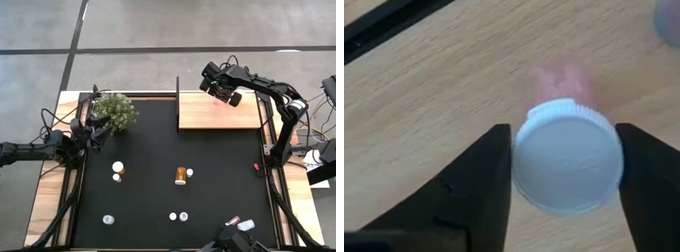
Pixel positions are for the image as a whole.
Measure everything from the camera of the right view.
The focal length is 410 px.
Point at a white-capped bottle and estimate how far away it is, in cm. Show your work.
Location: (566, 156)
Edges: (515, 138), (617, 138)
Size in pixels = 617 - 515 = 102 px
True size ≈ 2.3 cm
Distance = focal length · true size / size in pixels = 410 · 2.3 / 102 = 9.2 cm
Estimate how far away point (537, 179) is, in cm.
9.4
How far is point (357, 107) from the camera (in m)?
0.17
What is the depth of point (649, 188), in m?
0.08
